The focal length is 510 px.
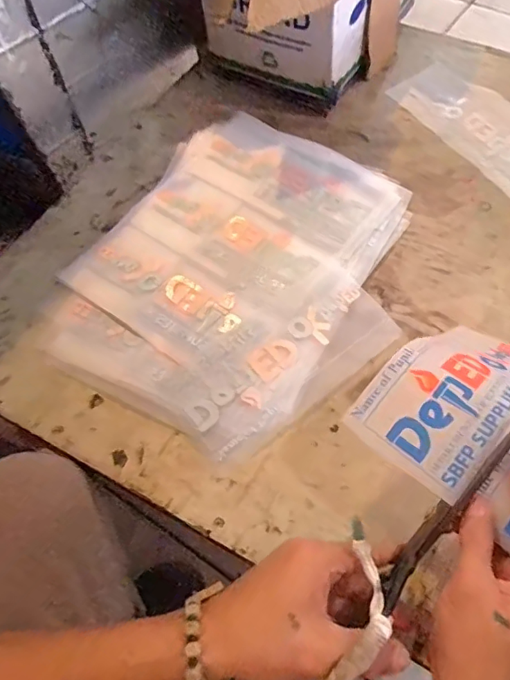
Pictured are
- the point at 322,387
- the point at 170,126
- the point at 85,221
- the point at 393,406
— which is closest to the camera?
the point at 393,406

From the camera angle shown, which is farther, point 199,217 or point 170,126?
point 170,126

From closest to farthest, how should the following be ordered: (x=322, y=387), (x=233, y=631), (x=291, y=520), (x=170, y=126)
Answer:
(x=233, y=631), (x=291, y=520), (x=322, y=387), (x=170, y=126)

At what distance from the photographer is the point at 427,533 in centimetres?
35.6

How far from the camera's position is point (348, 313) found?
527 millimetres

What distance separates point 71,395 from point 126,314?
0.094 metres

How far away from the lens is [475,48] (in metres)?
0.722

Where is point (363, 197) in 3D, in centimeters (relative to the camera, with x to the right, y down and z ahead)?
(12.7, -16.6, 59.0)

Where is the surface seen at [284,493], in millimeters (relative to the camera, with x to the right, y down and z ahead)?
(27, 135, 450)

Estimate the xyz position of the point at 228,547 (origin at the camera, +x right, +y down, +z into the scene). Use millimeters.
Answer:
(-20, 171, 426)

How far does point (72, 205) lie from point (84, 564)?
1.279 feet

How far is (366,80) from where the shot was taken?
2.295 ft

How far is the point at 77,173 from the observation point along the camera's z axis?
740 mm

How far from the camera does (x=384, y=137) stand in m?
0.655

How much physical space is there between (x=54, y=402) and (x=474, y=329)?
435 millimetres

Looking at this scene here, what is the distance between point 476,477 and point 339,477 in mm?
134

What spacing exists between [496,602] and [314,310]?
0.308 metres

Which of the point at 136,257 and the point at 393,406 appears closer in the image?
the point at 393,406

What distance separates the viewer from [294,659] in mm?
296

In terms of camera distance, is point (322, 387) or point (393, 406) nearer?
point (393, 406)

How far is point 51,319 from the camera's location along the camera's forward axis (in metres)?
0.541

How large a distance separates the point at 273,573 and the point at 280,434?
0.156 meters

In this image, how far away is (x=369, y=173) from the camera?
604 mm
